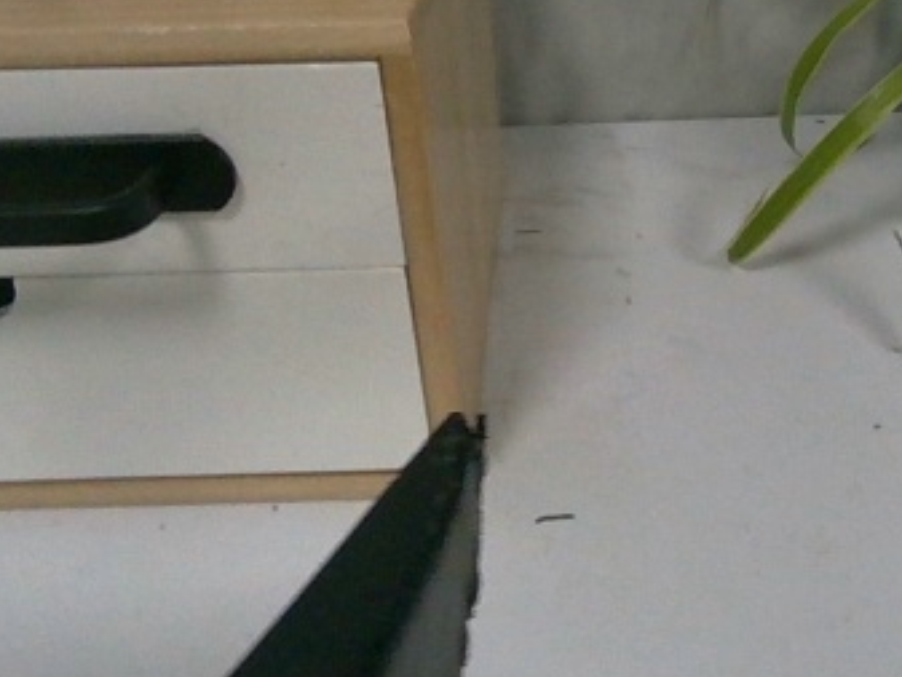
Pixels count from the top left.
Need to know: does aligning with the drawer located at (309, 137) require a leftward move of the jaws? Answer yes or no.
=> yes
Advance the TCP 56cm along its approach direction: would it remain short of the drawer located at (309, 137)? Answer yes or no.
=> no
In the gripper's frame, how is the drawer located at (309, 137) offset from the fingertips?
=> 9.8cm to the left, 8.7cm down, 22.7cm forward
